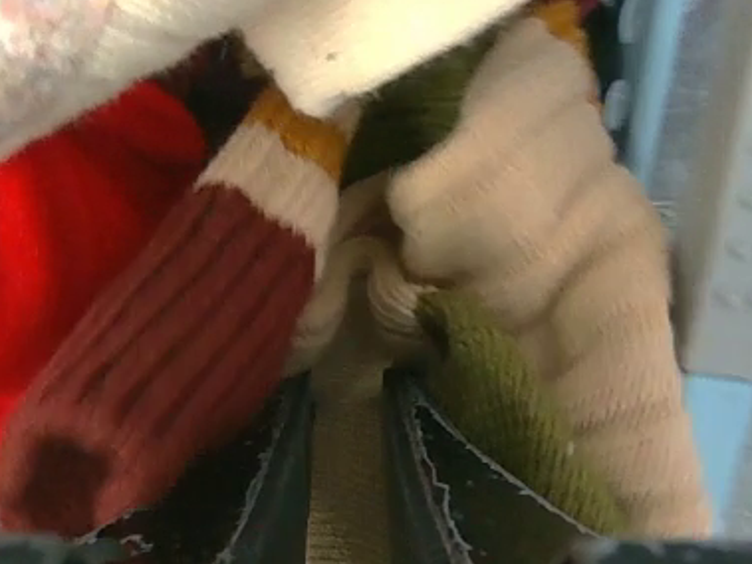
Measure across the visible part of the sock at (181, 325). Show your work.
Actual size ≈ 2.3 cm
Opposite edges: (120, 276), (269, 396)
Size in pixels = sqrt((269 - 120)^2 + (396 - 276)^2) = 191 px
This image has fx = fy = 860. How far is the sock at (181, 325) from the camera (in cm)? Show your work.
Distance from the camera = focal length * actual size / size in pixels = 860 * 2.3 / 191 = 10.4 cm
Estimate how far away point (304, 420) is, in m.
0.116
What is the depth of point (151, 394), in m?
0.094
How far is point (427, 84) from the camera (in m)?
0.112
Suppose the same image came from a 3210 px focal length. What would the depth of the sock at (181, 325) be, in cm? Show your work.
Distance from the camera = focal length * actual size / size in pixels = 3210 * 2.3 / 191 = 38.7 cm
